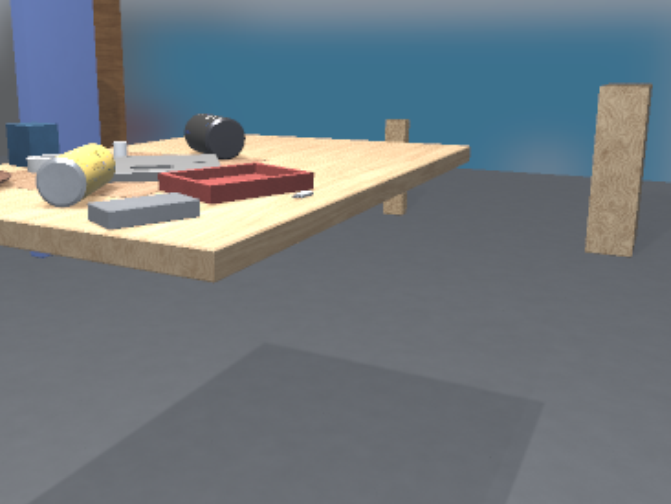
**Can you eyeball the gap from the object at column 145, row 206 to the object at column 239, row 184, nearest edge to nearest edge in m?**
0.038

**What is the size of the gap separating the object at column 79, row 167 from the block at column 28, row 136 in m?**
0.191

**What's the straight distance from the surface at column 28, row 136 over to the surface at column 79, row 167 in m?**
0.326

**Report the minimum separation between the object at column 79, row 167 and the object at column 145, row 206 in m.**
0.059

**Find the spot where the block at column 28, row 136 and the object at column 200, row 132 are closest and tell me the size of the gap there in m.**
0.208

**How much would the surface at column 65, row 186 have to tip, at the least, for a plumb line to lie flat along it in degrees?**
0

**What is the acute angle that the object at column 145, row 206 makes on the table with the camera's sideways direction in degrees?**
40

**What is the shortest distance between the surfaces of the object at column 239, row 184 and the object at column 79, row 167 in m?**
0.055

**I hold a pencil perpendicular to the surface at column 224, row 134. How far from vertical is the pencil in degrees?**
90

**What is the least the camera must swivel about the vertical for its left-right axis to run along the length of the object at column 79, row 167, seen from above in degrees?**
86

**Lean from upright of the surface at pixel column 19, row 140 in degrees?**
0

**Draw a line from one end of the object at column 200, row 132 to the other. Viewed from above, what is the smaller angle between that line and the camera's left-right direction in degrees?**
62

